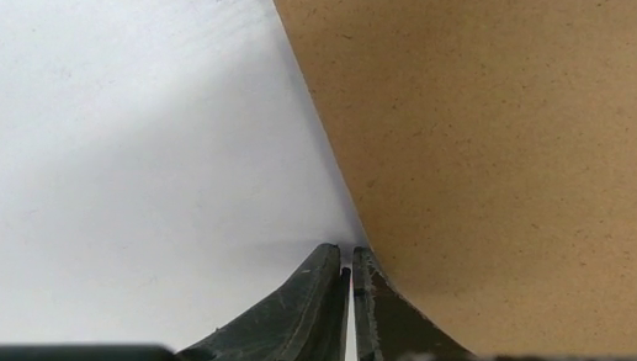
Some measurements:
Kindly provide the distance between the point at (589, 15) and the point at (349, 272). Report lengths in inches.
3.4in.
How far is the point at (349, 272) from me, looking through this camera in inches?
5.8in.
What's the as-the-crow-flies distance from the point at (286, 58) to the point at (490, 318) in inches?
3.6in.
